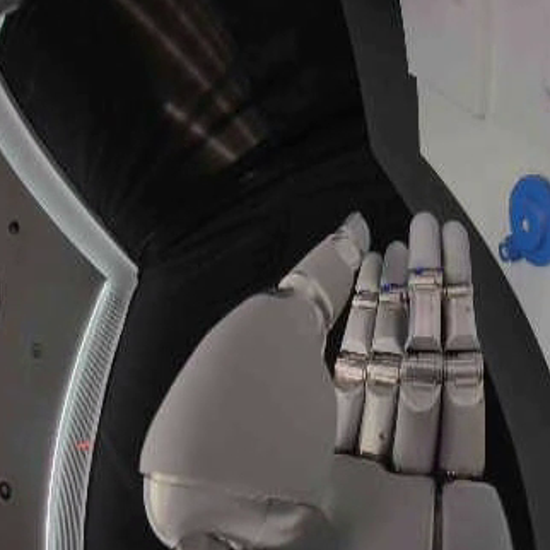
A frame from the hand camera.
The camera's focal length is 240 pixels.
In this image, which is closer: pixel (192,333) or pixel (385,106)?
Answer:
It's pixel (385,106).
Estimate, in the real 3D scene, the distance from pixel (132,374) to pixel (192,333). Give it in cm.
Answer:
Roughly 54.0 cm.
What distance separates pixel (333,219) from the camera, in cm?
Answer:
Pixel (333,219) sits about 95.4 cm away.
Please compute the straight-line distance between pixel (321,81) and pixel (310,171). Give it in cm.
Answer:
About 37.2 cm, straight-line.
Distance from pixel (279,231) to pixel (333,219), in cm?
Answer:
My estimate is 25.6 cm.
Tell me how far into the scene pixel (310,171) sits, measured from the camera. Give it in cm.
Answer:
Depth: 116.1 cm.
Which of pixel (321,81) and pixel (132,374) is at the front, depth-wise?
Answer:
It's pixel (321,81).
